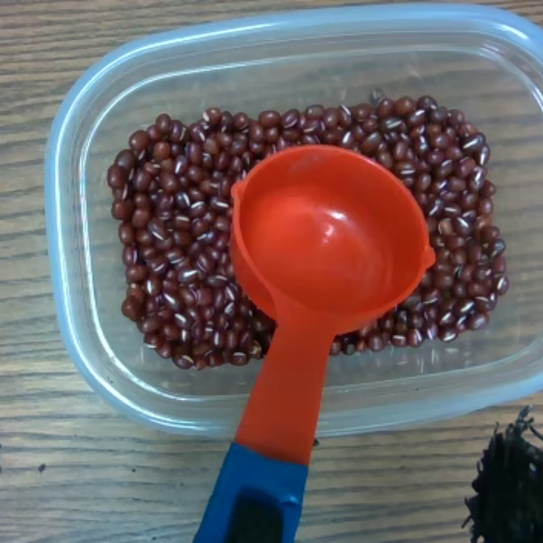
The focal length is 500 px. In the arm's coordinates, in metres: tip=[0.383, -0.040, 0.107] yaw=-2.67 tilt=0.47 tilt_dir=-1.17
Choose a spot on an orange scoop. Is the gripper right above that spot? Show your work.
Orange scoop: at (331, 245)
Where the gripper would land: (237, 414)
Error right in the picture: about 0.034 m
Error up in the picture: about 0.049 m
Picture right, in the arm's axes = (cos(yaw), sin(yaw)) = (cos(-2.67), sin(-2.67)) = (-0.891, -0.454)
Picture up, in the arm's axes = (-sin(yaw), cos(yaw)) = (0.454, -0.891)
Move = error right * picture right + error up * picture up = 0.034 * (-0.891, -0.454) + 0.049 * (0.454, -0.891) = (-0.008, -0.059) m
Goal = tip + move = (0.383, -0.040) + (-0.008, -0.059) = (0.375, -0.099) m
Length of the move = sqrt((-0.008)^2 + (-0.059)^2) = 0.060 m
Lined up (within 0.02 m)? 0.060 >= 0.02, so no
